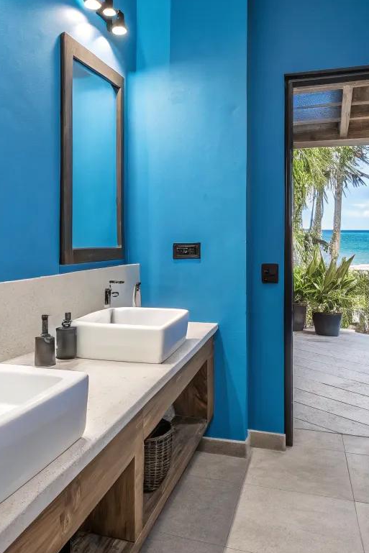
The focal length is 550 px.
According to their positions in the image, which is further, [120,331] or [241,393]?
[241,393]

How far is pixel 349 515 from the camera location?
2.59 m

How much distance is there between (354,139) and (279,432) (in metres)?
4.08

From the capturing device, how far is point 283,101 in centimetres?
326

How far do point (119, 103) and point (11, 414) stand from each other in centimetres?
231

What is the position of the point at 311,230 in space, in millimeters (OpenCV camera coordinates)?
(1982, -765, 8972)

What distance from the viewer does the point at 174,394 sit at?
2.21 metres

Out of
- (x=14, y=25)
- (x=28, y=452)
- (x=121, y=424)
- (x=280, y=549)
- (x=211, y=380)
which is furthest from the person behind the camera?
(x=211, y=380)

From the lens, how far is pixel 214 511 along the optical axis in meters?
2.53

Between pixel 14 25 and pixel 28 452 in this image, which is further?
pixel 14 25

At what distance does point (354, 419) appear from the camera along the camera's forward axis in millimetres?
3924

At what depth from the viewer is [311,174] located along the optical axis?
7569 millimetres

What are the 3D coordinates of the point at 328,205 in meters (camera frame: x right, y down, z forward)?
(2.56, -1.32, 10.19)

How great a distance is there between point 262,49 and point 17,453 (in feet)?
9.49

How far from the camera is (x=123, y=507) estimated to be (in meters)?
1.82

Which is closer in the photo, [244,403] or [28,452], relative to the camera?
[28,452]

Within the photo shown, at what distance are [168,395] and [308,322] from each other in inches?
237

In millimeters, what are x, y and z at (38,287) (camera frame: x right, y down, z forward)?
(-567, 39, 2068)

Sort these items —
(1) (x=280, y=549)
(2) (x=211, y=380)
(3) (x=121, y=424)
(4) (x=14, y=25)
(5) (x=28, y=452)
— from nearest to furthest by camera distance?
(5) (x=28, y=452)
(3) (x=121, y=424)
(4) (x=14, y=25)
(1) (x=280, y=549)
(2) (x=211, y=380)

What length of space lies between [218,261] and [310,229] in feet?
20.0

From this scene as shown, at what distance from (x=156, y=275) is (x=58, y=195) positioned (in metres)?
1.07

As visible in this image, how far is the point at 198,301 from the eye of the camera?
3.17 meters

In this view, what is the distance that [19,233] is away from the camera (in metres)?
1.97
